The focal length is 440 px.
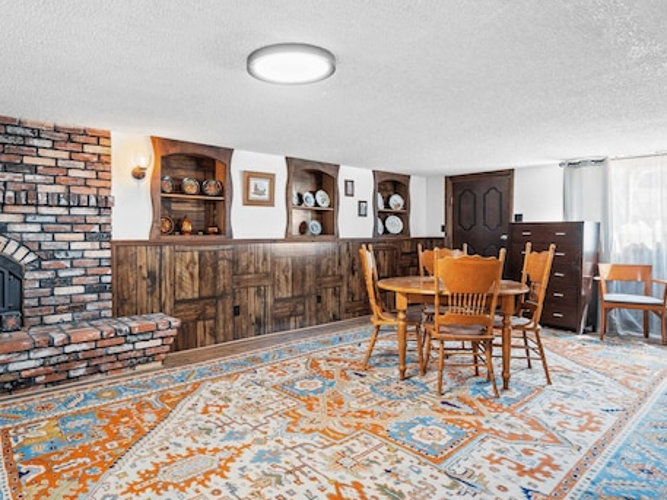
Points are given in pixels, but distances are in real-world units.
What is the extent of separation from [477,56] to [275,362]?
2.91 m

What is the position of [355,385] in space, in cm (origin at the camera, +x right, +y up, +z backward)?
(15, -102, -335)

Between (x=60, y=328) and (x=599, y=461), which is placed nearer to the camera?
(x=599, y=461)

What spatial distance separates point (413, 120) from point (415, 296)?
4.83ft

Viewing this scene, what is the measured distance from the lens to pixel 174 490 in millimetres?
1946

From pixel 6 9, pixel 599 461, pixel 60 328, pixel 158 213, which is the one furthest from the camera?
pixel 158 213

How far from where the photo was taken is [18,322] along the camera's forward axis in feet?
11.1

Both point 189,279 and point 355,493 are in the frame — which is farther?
point 189,279

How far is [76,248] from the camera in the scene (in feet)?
12.0

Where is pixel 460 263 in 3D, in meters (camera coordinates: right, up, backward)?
(0.84, -0.09, -3.02)

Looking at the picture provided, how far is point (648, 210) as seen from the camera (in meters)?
5.33

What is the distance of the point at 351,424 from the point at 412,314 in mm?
1399

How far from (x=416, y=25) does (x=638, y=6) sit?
85 cm

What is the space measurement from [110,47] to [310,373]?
2717 mm

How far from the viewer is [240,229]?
4.87 m

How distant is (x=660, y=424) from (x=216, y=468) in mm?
2628

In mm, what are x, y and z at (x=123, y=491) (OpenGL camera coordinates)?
(-944, -1082, -1917)

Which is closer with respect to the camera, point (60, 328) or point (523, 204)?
point (60, 328)

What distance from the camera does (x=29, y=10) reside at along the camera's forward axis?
1675 millimetres

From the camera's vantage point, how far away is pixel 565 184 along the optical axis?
5853 mm

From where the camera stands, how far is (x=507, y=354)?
11.0ft

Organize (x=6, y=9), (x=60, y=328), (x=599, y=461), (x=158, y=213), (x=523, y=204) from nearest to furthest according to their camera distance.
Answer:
(x=6, y=9)
(x=599, y=461)
(x=60, y=328)
(x=158, y=213)
(x=523, y=204)

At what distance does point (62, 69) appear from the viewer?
7.60 feet
